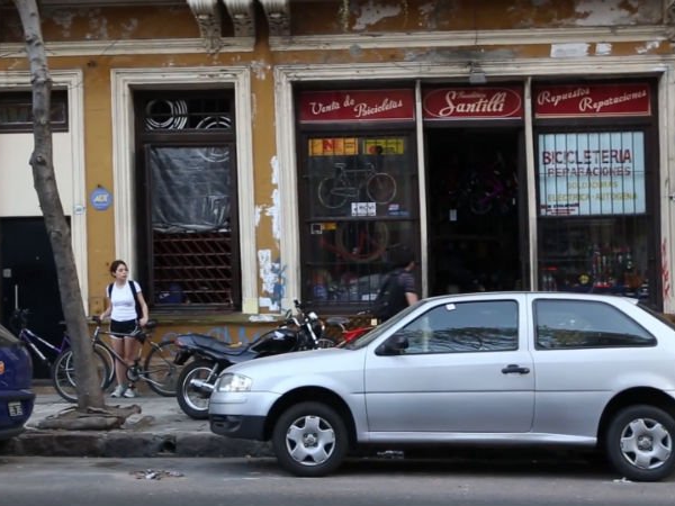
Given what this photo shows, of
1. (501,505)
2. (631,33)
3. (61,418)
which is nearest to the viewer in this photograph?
(501,505)

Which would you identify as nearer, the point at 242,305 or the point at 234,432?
the point at 234,432

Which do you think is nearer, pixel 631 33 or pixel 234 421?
pixel 234 421

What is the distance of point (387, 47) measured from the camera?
44.4ft

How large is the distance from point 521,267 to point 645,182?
75.5 inches

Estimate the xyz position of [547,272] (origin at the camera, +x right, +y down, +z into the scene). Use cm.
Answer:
(274, 26, 1389)

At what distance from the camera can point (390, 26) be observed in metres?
13.6

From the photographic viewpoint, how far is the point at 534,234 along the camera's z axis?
13717mm

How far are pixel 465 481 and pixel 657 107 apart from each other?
683 centimetres

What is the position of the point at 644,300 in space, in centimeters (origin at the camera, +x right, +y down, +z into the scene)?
(394, 61, 1368)

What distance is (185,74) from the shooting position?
1359cm

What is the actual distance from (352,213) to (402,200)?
67 centimetres

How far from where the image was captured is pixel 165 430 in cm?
1072

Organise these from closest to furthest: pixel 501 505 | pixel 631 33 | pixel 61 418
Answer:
pixel 501 505 → pixel 61 418 → pixel 631 33

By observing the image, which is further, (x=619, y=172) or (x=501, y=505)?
(x=619, y=172)

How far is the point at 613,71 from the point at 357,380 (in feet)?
21.7

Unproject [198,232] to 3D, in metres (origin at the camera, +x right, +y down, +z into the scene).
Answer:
(-1.84, -0.28, 13.99)

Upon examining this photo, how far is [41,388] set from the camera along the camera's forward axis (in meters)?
13.9

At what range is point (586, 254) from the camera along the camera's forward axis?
546 inches

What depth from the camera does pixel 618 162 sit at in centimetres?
1379

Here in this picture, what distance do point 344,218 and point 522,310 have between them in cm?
520

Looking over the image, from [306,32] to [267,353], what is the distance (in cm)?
453

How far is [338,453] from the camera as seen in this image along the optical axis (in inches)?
346
